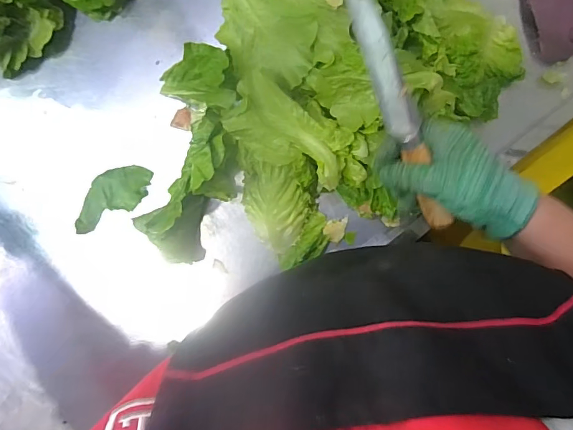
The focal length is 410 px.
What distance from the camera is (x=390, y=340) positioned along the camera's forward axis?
231 mm

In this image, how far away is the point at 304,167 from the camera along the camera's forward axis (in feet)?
1.323

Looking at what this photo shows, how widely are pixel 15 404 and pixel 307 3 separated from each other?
0.510m

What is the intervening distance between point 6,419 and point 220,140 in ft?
1.204

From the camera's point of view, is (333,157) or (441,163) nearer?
(441,163)

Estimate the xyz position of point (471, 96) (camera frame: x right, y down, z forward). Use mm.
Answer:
(206, -131, 425)

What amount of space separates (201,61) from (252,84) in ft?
0.203

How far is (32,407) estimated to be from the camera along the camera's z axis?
0.481 metres

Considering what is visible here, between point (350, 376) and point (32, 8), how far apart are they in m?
0.450

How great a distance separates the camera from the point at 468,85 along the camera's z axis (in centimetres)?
42.1

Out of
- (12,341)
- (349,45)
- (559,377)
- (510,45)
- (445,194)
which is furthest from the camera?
(12,341)

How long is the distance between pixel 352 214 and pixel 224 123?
17.2 cm

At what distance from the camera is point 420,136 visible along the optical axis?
313mm

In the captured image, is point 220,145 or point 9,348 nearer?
point 220,145

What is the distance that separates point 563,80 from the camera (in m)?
0.446

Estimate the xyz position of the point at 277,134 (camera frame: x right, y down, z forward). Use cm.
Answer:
(-0.7, -7.8, 39.2)

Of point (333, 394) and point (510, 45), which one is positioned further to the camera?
point (510, 45)

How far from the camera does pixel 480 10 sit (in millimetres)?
438

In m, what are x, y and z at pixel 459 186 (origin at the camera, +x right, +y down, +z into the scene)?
(0.131, -0.022, 0.295)

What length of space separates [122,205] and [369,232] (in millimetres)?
270

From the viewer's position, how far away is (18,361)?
1.583 ft

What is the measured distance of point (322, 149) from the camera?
0.393 metres

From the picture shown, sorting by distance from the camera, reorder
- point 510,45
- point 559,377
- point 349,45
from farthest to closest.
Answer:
point 510,45
point 349,45
point 559,377
